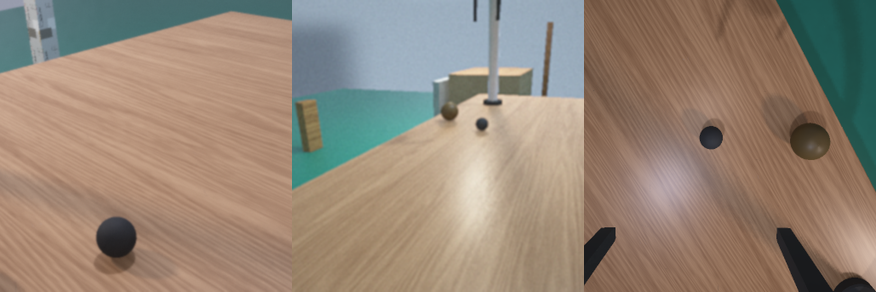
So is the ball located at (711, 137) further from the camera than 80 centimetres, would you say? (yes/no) No
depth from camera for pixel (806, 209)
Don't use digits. Fifty centimetres
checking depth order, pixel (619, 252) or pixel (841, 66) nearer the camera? Pixel (619, 252)
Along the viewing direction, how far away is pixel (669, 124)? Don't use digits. Forty-three centimetres
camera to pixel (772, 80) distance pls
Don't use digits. Forty-three centimetres
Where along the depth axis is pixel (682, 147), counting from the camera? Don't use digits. Forty-five centimetres
